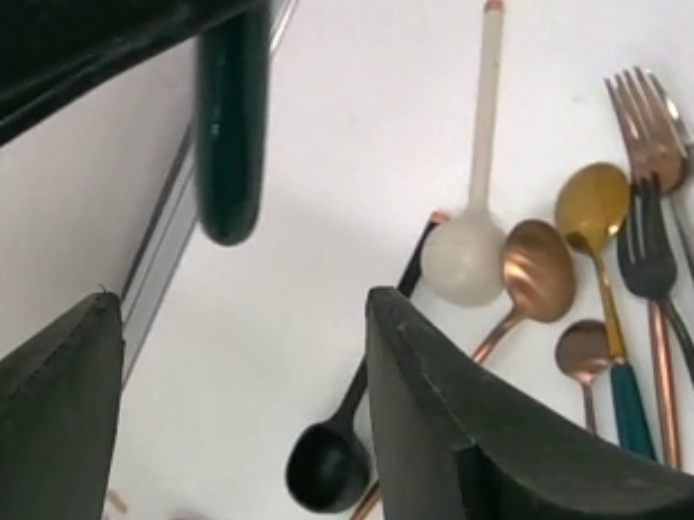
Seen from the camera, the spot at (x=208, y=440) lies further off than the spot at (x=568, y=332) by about 155 mm.
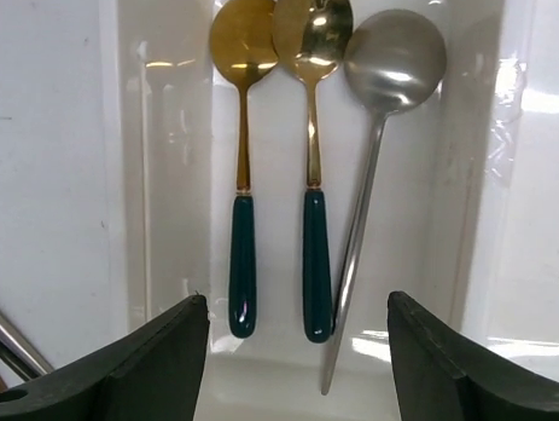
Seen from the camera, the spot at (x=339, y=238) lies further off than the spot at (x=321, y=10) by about 38 mm.
